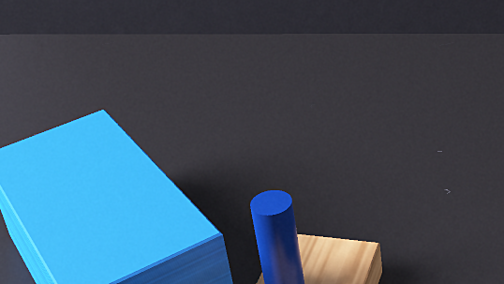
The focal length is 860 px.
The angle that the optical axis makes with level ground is 31 deg.
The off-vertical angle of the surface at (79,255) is 90 deg.
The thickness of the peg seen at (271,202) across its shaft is 15 millimetres.
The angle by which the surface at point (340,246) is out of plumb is 90 deg.
